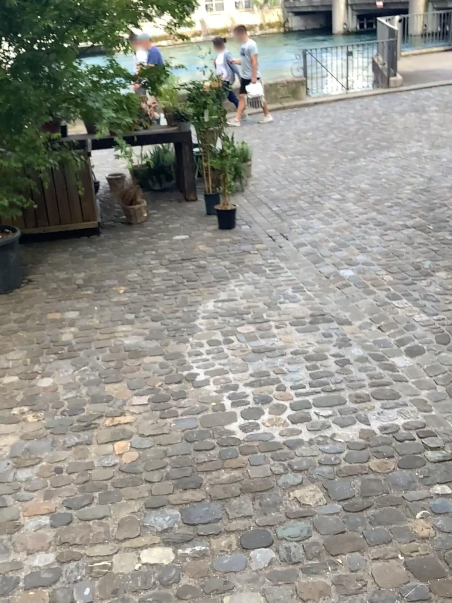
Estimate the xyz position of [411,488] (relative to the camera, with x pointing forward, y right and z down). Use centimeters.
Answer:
(230, 67, 68)

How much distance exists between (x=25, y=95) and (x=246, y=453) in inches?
104

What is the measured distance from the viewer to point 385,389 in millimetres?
2950

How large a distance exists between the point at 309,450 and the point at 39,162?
2.67 meters

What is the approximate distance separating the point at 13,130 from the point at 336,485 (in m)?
3.11

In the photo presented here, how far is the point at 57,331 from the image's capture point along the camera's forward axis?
3778 mm

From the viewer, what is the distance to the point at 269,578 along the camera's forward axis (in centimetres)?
194

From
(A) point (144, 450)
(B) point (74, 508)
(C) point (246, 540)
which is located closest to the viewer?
(C) point (246, 540)

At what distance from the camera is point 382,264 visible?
177 inches

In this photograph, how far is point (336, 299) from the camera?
399 cm

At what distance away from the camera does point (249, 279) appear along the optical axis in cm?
443

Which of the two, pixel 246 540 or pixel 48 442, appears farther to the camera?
pixel 48 442

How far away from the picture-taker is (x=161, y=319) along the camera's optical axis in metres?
3.86

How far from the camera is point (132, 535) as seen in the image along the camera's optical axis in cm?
213

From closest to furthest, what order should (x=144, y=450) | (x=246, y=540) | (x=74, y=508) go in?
(x=246, y=540)
(x=74, y=508)
(x=144, y=450)

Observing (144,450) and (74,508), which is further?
(144,450)

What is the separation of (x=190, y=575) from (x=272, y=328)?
1865 mm

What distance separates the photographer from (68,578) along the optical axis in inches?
77.6

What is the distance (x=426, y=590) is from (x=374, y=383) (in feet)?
3.99

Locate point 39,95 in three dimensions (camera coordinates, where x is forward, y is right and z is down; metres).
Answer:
(3.86, -1.18, -1.30)

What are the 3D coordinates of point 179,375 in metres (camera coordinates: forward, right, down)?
(3.20, -0.24, 0.38)

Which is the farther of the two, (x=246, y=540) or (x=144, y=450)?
(x=144, y=450)

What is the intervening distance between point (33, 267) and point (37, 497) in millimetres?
2910
